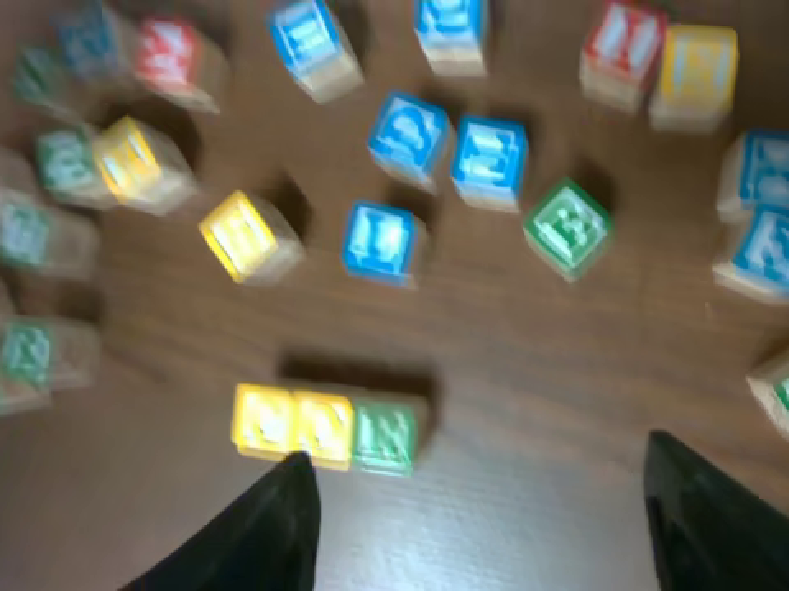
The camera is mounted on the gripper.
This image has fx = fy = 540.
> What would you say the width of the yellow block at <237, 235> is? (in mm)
about 29 mm
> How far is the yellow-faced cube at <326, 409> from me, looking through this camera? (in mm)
about 254 mm
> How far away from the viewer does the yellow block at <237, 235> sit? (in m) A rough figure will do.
about 0.26 m
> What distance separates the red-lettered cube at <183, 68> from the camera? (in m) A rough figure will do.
about 0.27 m
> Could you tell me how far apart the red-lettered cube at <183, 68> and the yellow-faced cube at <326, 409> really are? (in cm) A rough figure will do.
about 19 cm
